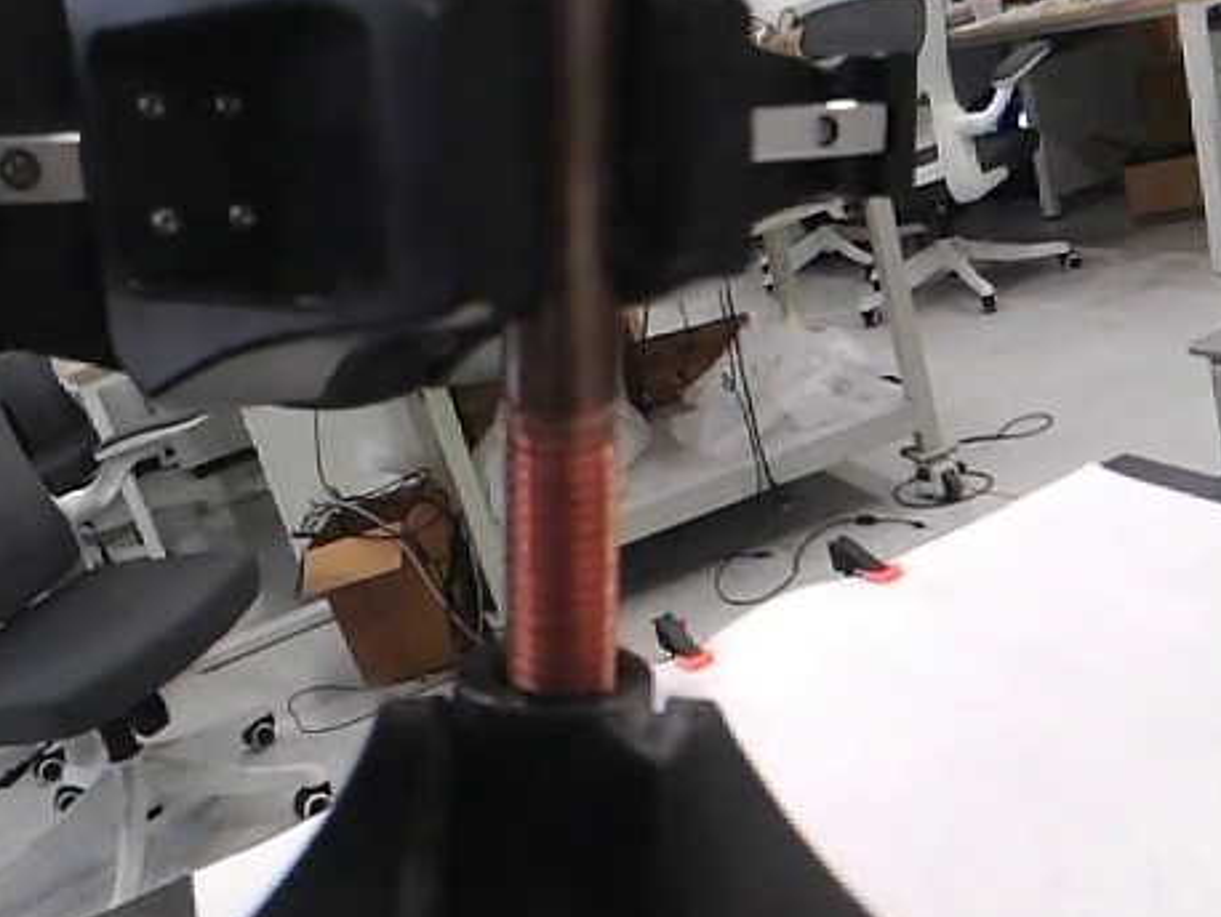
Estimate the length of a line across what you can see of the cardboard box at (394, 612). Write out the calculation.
True size ≈ 34.1 cm
Edges: (367, 520), (414, 676)
Size in pixels = √((414 - 367)² + (676 - 520)²) = 163 px
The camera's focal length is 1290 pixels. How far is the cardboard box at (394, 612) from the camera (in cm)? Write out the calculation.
Depth = focal length · true size / size in pixels = 1290 · 34.1 / 163 = 269.9 cm
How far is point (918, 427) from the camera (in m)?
2.83
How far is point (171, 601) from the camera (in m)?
2.25
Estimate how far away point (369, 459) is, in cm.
294.4
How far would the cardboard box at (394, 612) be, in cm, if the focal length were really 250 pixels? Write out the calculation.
Depth = focal length · true size / size in pixels = 250 · 34.1 / 163 = 52.3 cm
